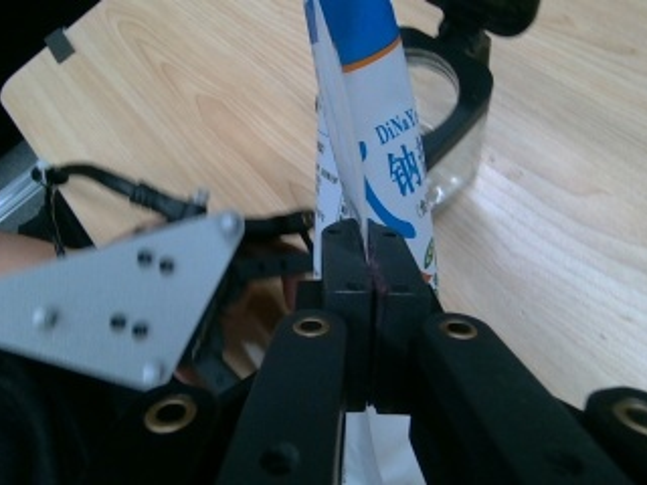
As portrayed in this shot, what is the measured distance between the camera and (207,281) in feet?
0.52

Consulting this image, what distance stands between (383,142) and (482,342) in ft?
0.22

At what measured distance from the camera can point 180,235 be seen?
0.15 meters

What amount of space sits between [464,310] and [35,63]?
0.47m

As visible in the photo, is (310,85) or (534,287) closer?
(534,287)

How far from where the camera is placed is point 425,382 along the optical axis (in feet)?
0.23

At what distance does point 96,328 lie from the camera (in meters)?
0.14

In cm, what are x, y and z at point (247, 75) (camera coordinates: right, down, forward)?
(-6.2, -13.8, 36.2)

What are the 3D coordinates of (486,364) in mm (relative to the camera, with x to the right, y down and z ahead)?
(24, 18, 64)

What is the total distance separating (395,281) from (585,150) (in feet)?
0.83

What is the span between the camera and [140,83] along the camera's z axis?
0.39m

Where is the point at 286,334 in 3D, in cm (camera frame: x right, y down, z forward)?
(-0.6, 1.5, 7.1)

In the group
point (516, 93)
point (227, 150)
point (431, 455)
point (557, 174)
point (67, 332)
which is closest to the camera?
point (431, 455)

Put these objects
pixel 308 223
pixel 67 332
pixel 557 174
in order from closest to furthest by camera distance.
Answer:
pixel 67 332 < pixel 308 223 < pixel 557 174

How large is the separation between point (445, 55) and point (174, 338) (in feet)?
0.61

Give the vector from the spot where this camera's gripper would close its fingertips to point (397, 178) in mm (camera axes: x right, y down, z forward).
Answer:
(13, -25, 15)

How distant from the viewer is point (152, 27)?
16.31 inches

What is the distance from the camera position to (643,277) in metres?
0.24

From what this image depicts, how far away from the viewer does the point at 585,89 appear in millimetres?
288

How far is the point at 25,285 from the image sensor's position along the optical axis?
5.43 inches

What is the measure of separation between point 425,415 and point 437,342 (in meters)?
0.01

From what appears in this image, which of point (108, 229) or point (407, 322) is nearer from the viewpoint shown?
point (407, 322)

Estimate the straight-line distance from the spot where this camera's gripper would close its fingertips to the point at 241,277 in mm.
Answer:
96

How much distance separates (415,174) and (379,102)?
0.096ft

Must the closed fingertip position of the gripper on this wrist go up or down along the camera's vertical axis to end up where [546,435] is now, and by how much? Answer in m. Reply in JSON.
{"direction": "down", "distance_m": 0.016}

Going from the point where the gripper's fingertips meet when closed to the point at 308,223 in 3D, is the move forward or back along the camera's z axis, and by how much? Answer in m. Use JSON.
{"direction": "forward", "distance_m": 0.098}

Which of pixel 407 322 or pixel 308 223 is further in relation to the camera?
pixel 308 223
